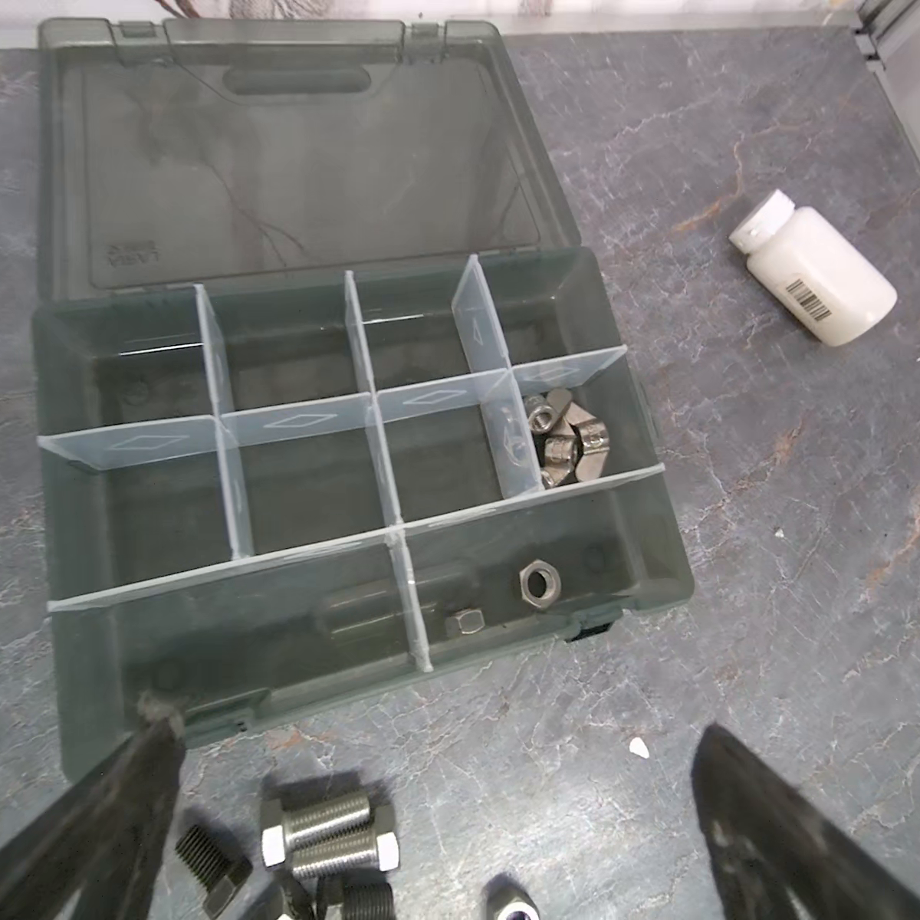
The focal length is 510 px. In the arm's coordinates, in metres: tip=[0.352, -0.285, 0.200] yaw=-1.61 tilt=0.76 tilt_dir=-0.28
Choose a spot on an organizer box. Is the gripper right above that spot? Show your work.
Organizer box: pixel (668, 533)
Going straight down, the gripper lands at: (352, 654)
Gap right in the image ≈ 0.163 m
Gap up in the image ≈ 0.058 m
Image right, in the arm's axes = (cos(yaw), sin(yaw)) = (cos(-1.61), sin(-1.61)) = (-0.039, -0.999)
Image up, in the arm's axes = (-sin(yaw), cos(yaw)) = (0.999, -0.039)
Move = gap right × image right + gap up × image up = 0.163 × (-0.039, -0.999) + 0.058 × (0.999, -0.039) = (0.052, -0.165) m
Goal = tip + move = (0.352, -0.285) + (0.052, -0.165) = (0.404, -0.450) m
Distance to move = √(0.052² + (-0.165)²) = 0.173 m
Lined up (within 0.02 m)? 0.173 ≥ 0.02, so no
